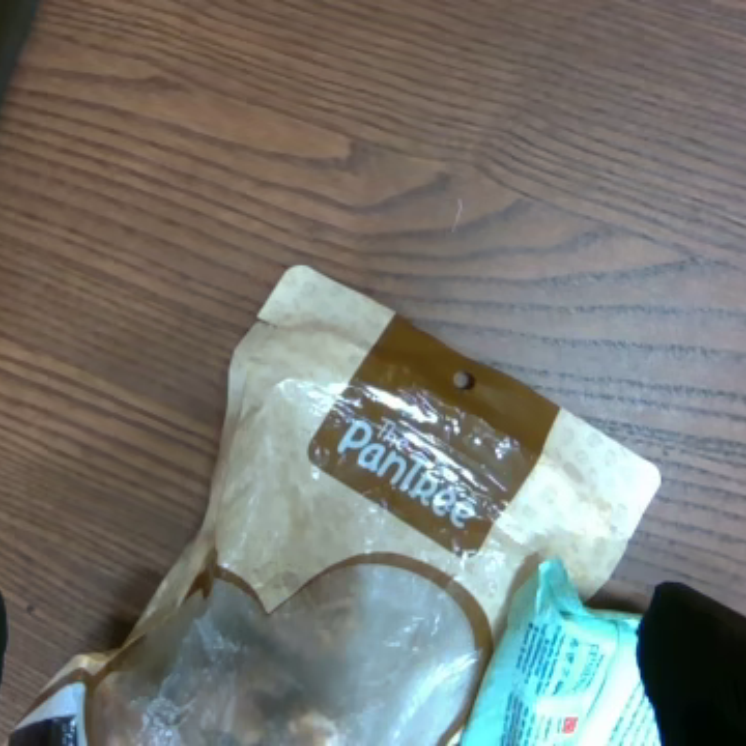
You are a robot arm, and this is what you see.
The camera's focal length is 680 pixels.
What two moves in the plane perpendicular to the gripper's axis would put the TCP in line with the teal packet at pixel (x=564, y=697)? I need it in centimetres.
The sideways and vertical offset from the gripper's axis to the teal packet at pixel (x=564, y=697) is 8.0 cm right and 11.3 cm down.
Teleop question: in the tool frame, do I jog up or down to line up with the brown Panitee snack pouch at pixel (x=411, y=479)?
To aim directly at the brown Panitee snack pouch at pixel (x=411, y=479), the end effector must shift, in its own frame, down.
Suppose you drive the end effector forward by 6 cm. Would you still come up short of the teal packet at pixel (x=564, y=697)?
yes
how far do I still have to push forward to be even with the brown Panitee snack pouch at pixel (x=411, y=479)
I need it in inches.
About 4.8 in, forward only.
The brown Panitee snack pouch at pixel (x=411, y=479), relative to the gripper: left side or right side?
It's right for the brown Panitee snack pouch at pixel (x=411, y=479).
